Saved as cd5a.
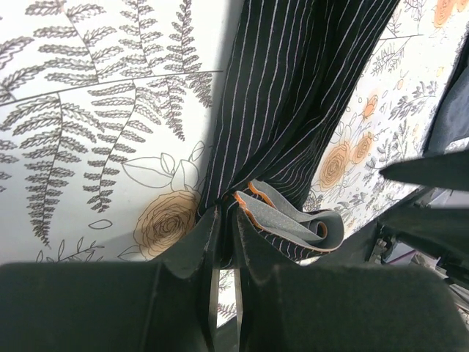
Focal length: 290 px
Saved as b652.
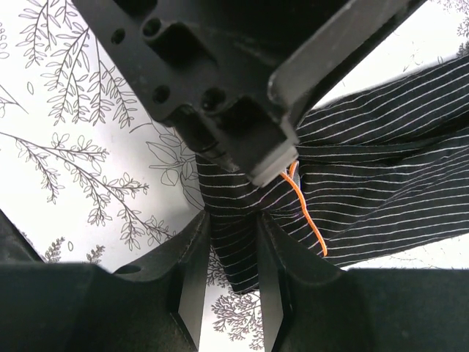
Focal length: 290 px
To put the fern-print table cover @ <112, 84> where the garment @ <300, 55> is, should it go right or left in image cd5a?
Right.
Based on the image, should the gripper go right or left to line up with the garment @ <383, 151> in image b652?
Right.
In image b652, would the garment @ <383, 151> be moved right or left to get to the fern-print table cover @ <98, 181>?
Left.
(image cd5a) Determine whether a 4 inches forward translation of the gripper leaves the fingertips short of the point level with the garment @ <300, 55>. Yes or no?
No.
